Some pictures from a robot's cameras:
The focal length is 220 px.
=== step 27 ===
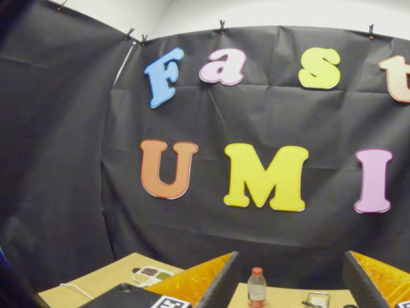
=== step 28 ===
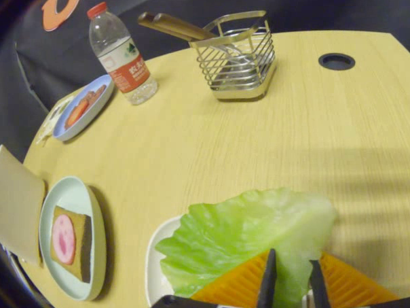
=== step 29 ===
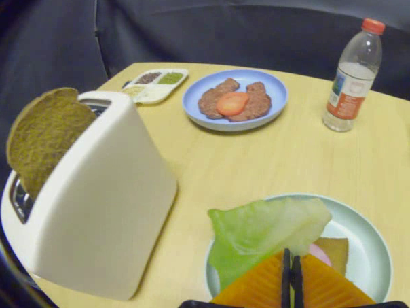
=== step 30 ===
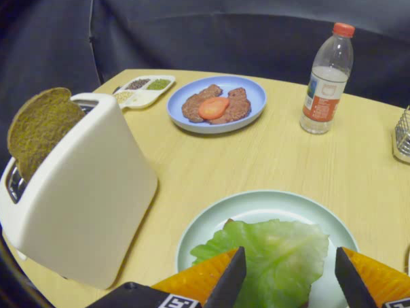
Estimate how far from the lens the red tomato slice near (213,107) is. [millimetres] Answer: 421 millimetres
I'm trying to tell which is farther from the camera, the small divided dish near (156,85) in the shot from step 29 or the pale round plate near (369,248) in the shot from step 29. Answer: the small divided dish
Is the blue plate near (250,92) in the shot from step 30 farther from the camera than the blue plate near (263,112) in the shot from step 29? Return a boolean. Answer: true
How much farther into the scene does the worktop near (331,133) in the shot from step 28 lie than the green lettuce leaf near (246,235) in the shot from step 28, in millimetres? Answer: 47 millimetres
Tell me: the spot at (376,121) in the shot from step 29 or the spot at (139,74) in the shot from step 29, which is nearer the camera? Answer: the spot at (376,121) in the shot from step 29
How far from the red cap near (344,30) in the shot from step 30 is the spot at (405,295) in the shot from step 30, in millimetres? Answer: 347 millimetres
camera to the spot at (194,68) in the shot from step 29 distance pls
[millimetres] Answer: 575 millimetres
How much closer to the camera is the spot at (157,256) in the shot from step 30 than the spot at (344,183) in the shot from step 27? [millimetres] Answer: 490 millimetres
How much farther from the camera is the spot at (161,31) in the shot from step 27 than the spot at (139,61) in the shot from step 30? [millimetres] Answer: 585 millimetres
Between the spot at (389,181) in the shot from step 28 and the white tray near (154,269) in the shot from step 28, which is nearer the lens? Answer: the spot at (389,181) in the shot from step 28
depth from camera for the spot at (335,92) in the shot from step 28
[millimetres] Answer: 230 millimetres
